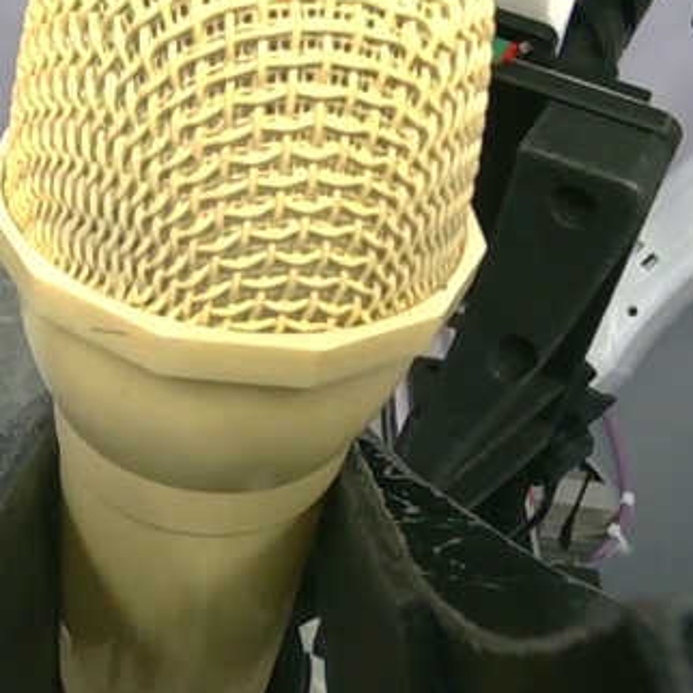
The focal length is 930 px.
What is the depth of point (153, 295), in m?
0.077
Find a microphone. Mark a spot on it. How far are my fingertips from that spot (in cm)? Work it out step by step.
Where the fingertips would meet: pixel (200, 414), depth: about 14.9 cm
Microphone: pixel (231, 186), depth: about 7.2 cm
Ahead = object depth - fingertip depth = 7.2 - 14.9 = -7.7 cm
Right of the fingertips: about 0.6 cm
Down from the fingertips: about -2.7 cm
Total distance = sqrt(ahead^2 + right^2 + down^2) = sqrt((-7.7)^2 + 0.6^2 + (-2.7)^2) = 8.2 cm
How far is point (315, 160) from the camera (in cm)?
7.1
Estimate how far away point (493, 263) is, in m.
0.164
